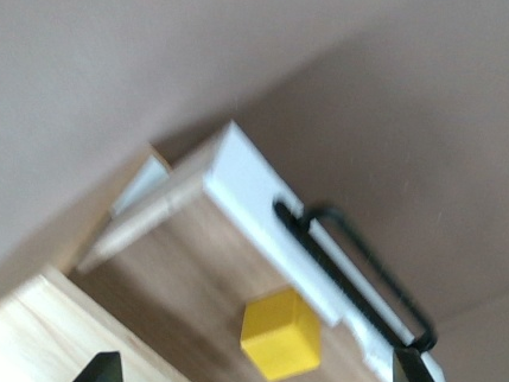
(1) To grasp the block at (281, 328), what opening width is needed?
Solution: 7.3 cm.
